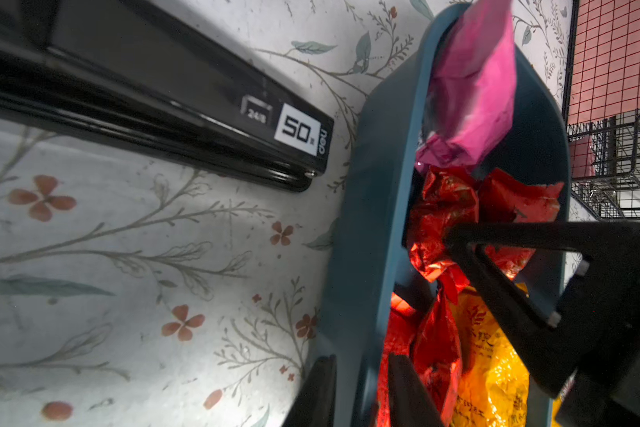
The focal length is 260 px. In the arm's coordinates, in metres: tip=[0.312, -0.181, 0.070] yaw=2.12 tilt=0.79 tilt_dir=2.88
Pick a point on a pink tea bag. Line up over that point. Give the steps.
Pink tea bag: pixel (472, 85)
Where the gripper would land: (358, 369)
Offset right in the image ≈ 0.040 m
Offset up in the image ≈ 0.100 m
Image right, in the arm's axes = (cos(yaw), sin(yaw)) = (cos(2.12), sin(2.12)) = (-0.522, 0.853)
Image up, in the arm's axes = (-sin(yaw), cos(yaw)) = (-0.853, -0.522)
Move = offset right × image right + offset up × image up = 0.040 × (-0.522, 0.853) + 0.100 × (-0.853, -0.522) = (-0.106, -0.018) m
New position = tip + move = (0.312, -0.181) + (-0.106, -0.018) = (0.206, -0.199) m
Distance to move = √((-0.106)² + (-0.018)²) = 0.108 m
Lined up before moving (within 0.02 m)? 0.108 ≥ 0.02, so no
